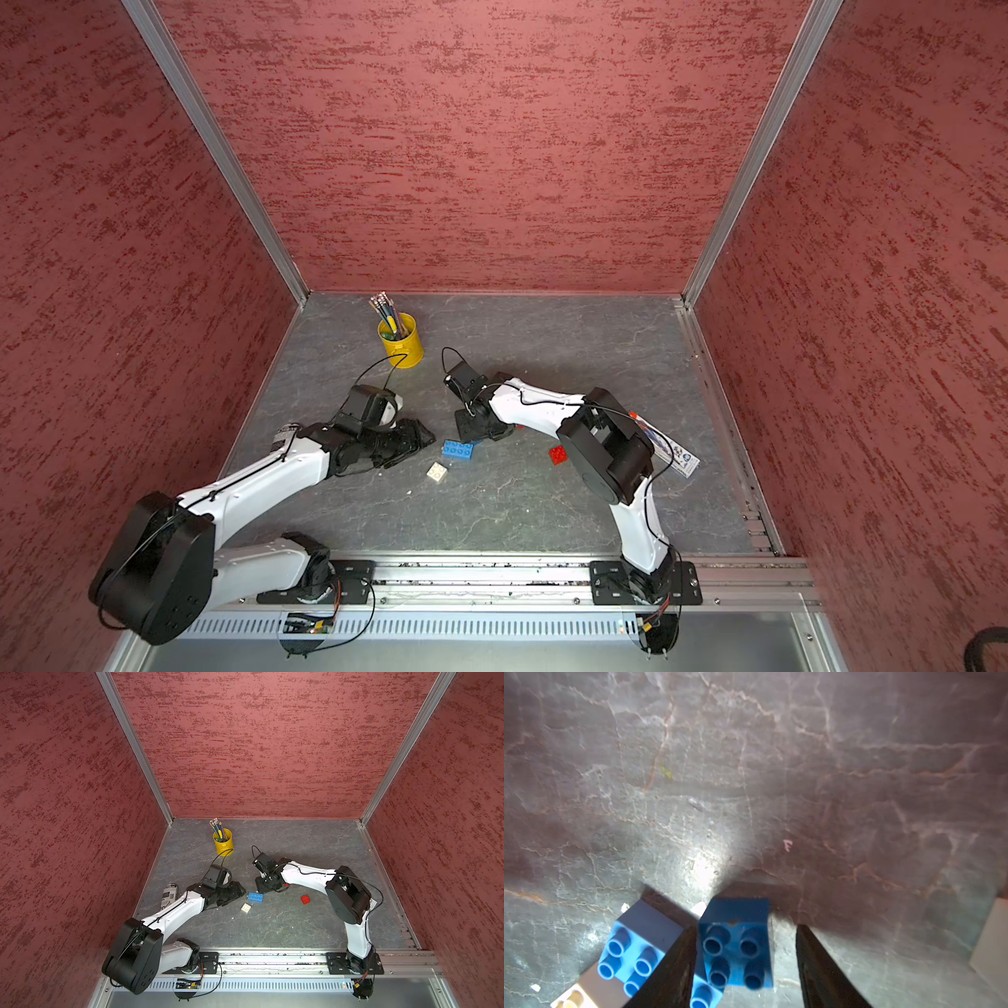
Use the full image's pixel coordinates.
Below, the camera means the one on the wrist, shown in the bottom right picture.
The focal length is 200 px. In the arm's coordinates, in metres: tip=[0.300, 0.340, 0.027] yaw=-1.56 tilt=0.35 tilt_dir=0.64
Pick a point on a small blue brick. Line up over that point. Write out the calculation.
Small blue brick: at (736, 945)
Spot straight below the gripper: (744, 940)
Error right in the image ≈ -0.002 m
Error up in the image ≈ 0.001 m
Image right, in the arm's axes = (cos(yaw), sin(yaw)) = (cos(-1.56), sin(-1.56)) = (0.011, -1.000)
Image up, in the arm's axes = (-sin(yaw), cos(yaw)) = (1.000, 0.011)
Move = error right × image right + error up × image up = -0.002 × (0.011, -1.000) + 0.001 × (1.000, 0.011) = (0.001, 0.002) m
Target = tip + move = (0.300, 0.340) + (0.001, 0.002) = (0.301, 0.342) m
Length of the move = √(0.001² + 0.002²) = 0.002 m
Lined up to begin with (within 0.02 m)? 0.002 < 0.02, so yes
